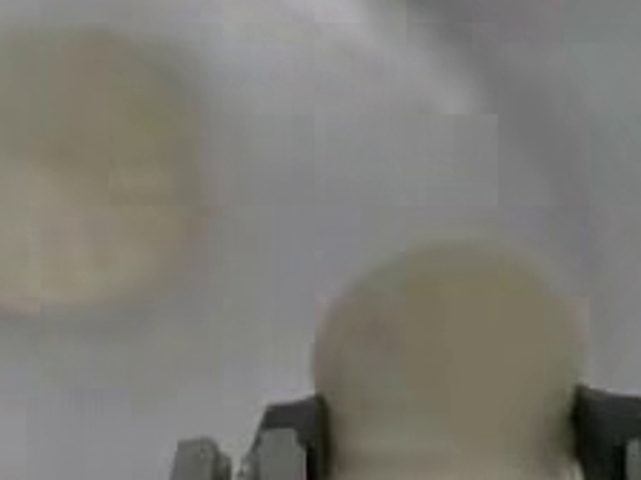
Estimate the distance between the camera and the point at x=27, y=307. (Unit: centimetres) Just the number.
26.9
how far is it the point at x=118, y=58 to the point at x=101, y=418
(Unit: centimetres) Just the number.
10.1
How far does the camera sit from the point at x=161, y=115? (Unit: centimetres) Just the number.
27.2
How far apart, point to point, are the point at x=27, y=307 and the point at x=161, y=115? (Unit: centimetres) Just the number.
6.4
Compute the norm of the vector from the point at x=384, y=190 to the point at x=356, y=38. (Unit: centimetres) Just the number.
4.6
